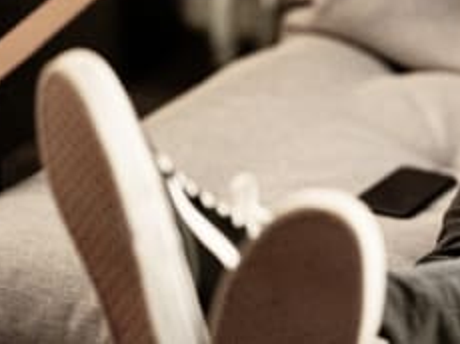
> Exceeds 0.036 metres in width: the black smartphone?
yep
